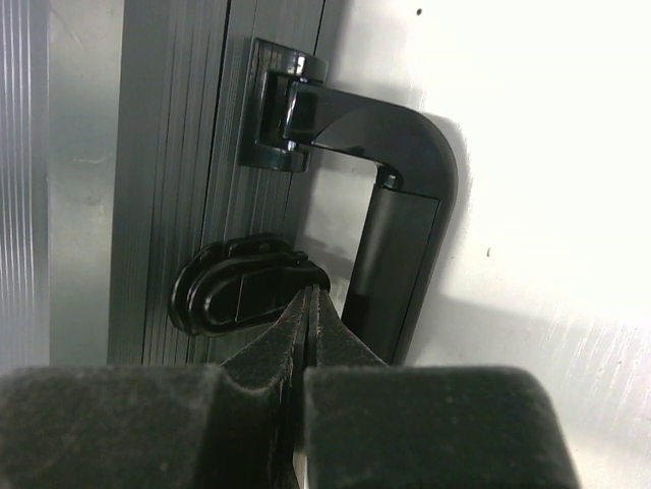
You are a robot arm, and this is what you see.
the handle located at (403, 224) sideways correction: Right 1.2 inches
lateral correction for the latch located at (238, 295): Left
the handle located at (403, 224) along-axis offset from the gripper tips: 0.4 inches
